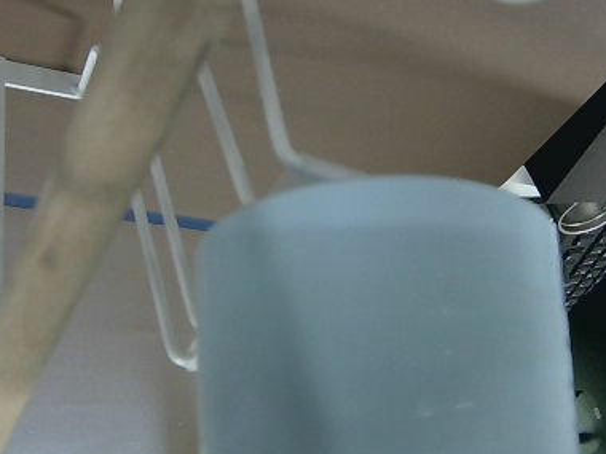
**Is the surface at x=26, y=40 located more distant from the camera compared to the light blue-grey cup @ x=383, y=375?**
Yep

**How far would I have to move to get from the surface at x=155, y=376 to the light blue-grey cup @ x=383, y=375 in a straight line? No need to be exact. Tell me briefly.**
The surface at x=155, y=376 and the light blue-grey cup @ x=383, y=375 sit about 472 mm from each other.

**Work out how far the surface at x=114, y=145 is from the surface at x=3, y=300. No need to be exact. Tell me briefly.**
The estimated distance from the surface at x=3, y=300 to the surface at x=114, y=145 is 49 mm.

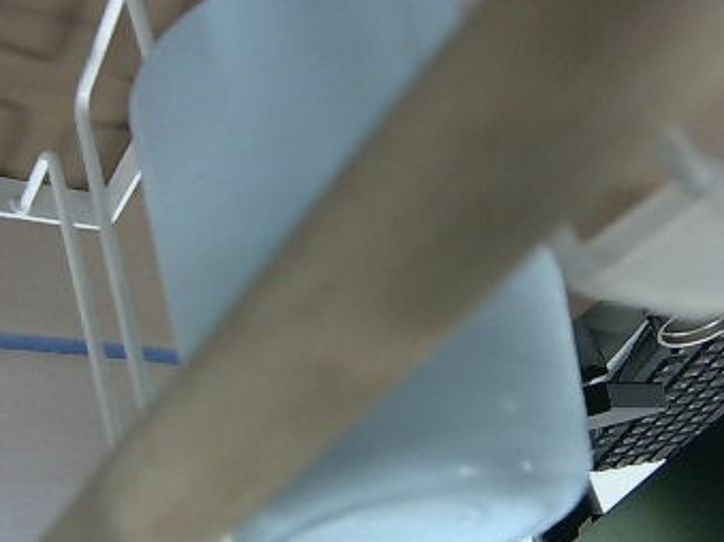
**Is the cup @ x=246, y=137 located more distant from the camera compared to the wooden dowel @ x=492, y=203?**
Yep

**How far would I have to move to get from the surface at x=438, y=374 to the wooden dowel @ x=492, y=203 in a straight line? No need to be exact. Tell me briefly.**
The surface at x=438, y=374 and the wooden dowel @ x=492, y=203 sit about 74 mm from each other.

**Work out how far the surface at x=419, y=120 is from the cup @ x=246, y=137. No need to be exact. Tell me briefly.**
The estimated distance from the cup @ x=246, y=137 to the surface at x=419, y=120 is 92 mm.

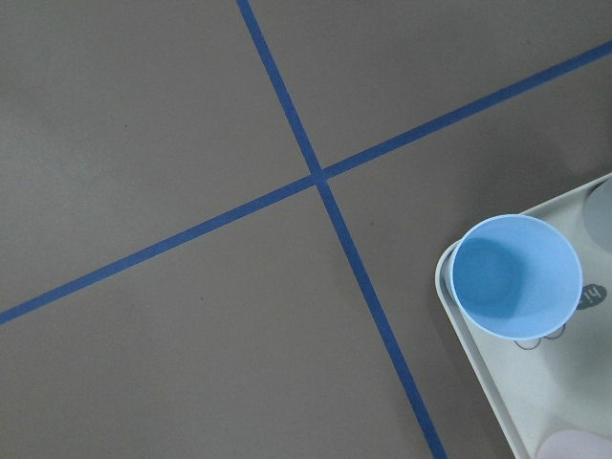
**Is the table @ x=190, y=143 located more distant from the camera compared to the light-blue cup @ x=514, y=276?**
Yep

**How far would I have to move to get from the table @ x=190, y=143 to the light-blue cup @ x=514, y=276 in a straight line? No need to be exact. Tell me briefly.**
The table @ x=190, y=143 and the light-blue cup @ x=514, y=276 sit about 293 mm from each other.

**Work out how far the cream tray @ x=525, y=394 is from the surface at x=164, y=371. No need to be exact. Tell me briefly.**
The estimated distance from the surface at x=164, y=371 to the cream tray @ x=525, y=394 is 291 mm.

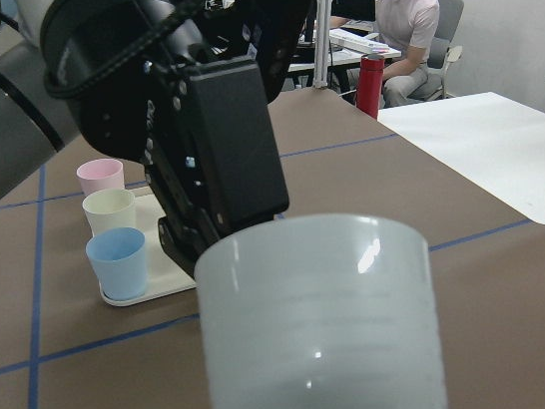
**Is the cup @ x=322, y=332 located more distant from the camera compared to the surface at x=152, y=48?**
Nope

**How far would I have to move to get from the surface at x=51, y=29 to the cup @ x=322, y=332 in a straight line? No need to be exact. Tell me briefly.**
The surface at x=51, y=29 and the cup @ x=322, y=332 sit about 218 mm from each other.

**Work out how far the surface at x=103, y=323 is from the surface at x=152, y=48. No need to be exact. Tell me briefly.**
The estimated distance from the surface at x=152, y=48 to the surface at x=103, y=323 is 486 mm.

